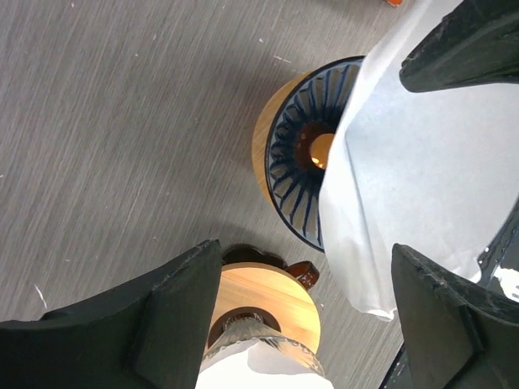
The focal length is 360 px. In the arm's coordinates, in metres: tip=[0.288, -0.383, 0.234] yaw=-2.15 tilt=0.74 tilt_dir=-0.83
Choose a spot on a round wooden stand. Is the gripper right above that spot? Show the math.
Round wooden stand: at (257, 287)
Going straight down, the gripper lands at: (295, 235)
Error right in the picture ≈ -0.012 m
Error up in the picture ≈ -0.066 m
Picture right, in the arm's axes = (cos(yaw), sin(yaw)) = (cos(-2.15), sin(-2.15)) = (-0.547, -0.837)
Picture up, in the arm's axes = (-sin(yaw), cos(yaw)) = (0.837, -0.547)
Move = error right · picture right + error up · picture up = -0.012 · (-0.547, -0.837) + (-0.066) · (0.837, -0.547) = (-0.049, 0.046) m
New position = tip + move = (0.288, -0.383) + (-0.049, 0.046) = (0.239, -0.337) m
Length of the move = √((-0.049)² + 0.046²) = 0.067 m
Lined up (within 0.02 m)? 0.067 ≥ 0.02, so no
